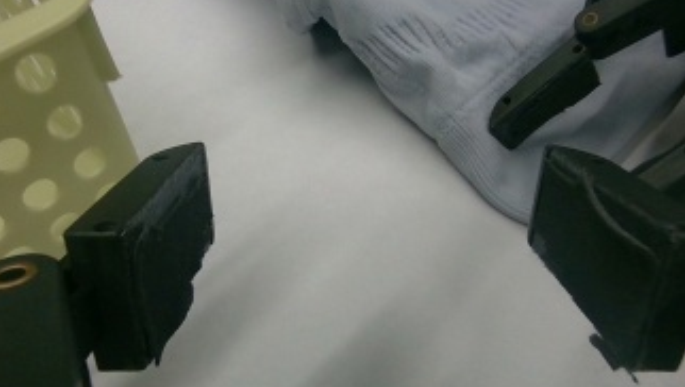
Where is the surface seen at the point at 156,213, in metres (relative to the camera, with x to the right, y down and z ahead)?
(-0.032, 0.003, 0.080)

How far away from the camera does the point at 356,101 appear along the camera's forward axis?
209 mm

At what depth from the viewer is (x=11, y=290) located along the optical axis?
6.6cm

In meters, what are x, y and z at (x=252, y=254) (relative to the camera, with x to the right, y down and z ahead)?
(-0.031, 0.021, 0.157)

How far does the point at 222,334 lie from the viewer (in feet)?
0.454

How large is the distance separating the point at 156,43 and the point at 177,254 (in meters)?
0.193

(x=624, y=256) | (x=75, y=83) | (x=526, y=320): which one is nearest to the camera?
(x=624, y=256)

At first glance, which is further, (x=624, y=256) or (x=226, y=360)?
(x=226, y=360)

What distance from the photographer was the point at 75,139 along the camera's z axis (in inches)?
4.90

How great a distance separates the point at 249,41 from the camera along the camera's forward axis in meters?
0.242

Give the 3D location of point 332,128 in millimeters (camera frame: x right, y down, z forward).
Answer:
(-4, -28, 196)

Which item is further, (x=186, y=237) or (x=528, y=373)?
(x=528, y=373)

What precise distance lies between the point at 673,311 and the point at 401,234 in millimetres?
96

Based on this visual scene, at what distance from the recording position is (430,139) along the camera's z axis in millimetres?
191

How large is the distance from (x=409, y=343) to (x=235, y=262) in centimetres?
6.2

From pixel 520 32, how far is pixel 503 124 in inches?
2.04

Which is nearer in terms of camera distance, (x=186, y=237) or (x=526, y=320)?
(x=186, y=237)

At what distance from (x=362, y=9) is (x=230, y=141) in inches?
3.02

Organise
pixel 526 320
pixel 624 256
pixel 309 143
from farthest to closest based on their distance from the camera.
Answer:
pixel 309 143
pixel 526 320
pixel 624 256

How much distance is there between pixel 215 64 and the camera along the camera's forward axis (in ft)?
0.751

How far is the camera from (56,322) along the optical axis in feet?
0.200

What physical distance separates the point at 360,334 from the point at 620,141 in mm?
135

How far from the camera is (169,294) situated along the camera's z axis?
0.268 ft
